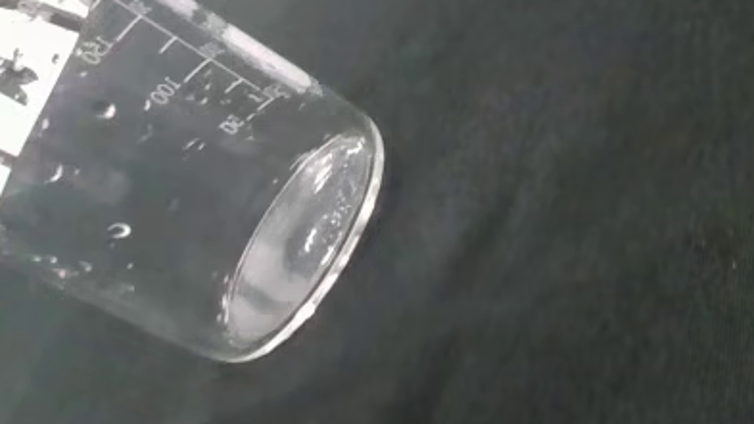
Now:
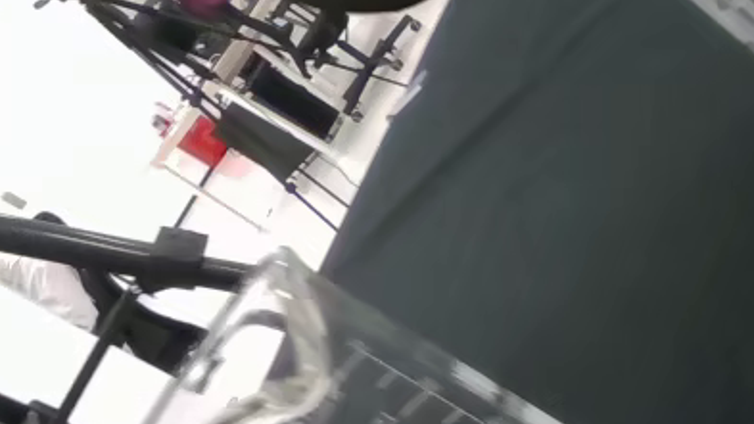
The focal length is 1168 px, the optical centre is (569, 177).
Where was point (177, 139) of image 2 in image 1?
out of view
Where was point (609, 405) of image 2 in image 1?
[351, 64]
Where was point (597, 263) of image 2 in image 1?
out of view
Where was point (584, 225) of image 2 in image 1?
out of view
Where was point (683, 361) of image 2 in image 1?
[417, 19]
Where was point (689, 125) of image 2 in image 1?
out of view
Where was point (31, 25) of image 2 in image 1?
out of view
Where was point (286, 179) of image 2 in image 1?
out of view
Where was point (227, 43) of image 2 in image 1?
out of view
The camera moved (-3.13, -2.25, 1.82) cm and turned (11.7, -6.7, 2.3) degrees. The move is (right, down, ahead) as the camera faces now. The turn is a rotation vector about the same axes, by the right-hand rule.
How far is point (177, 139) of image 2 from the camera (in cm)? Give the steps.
Same point in image 1: out of view, so can't triangulate
Depth ≈ 504.5 cm
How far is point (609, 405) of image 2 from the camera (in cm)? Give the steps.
Same point in image 1: (351, 64)
Lens distortion: small
With the camera's turn undone = (351, 64) rotated by (-11.7, 6.7, -2.3) degrees = (491, 309)
Disparity in x = 491 - 609 = -118 px
Pixels from centre = 491 - 569 = -78 px
Depth = (focal length · move right - pixels from centre · move ahead) / disparity = (1168 · (-3.13) - (-78) · 1.82) / (-118) = (-3655.84 - (-141.96)) / (-118) = -3513.88 / (-118) = 29.8 cm
